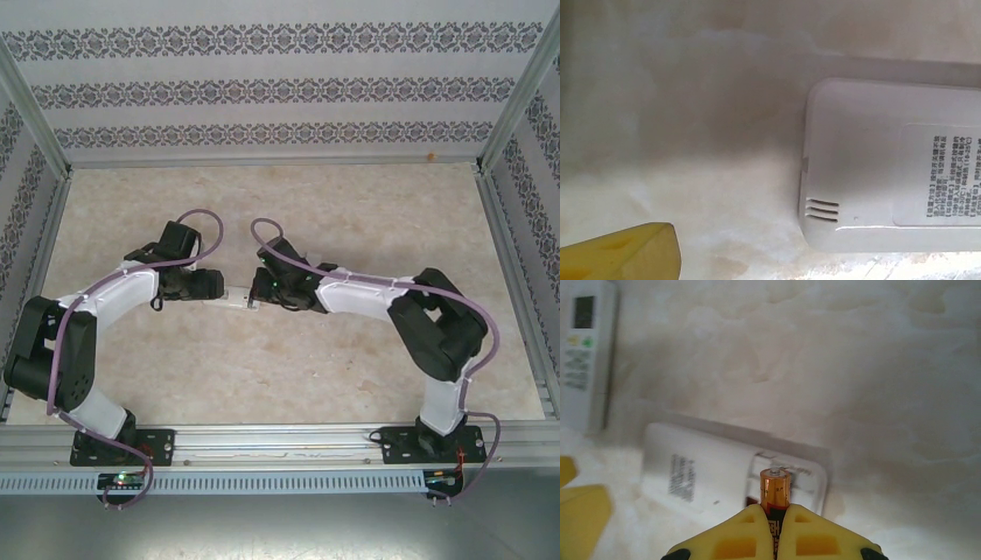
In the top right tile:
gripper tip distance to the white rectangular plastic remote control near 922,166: 4 cm.
